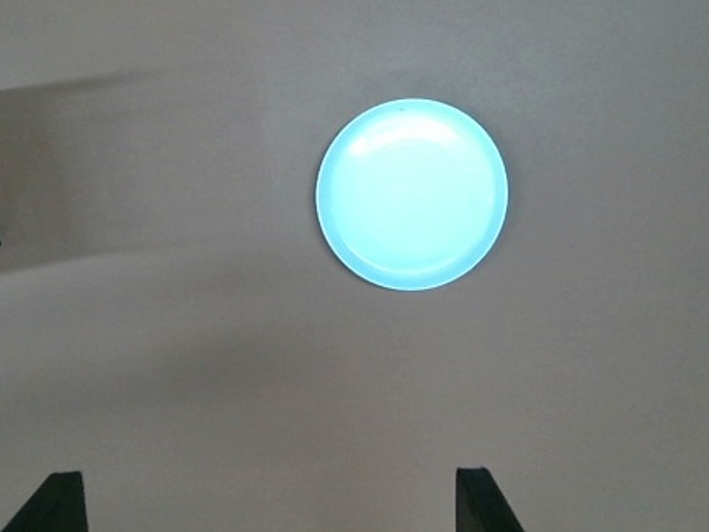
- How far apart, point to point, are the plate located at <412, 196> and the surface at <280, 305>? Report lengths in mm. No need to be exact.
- about 172 mm
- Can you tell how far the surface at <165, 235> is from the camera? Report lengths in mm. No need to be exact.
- about 624 mm
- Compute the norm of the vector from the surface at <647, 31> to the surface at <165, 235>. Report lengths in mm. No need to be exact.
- about 506 mm
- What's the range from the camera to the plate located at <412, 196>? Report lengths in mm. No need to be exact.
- about 627 mm
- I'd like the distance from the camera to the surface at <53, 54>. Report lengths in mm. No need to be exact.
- about 590 mm
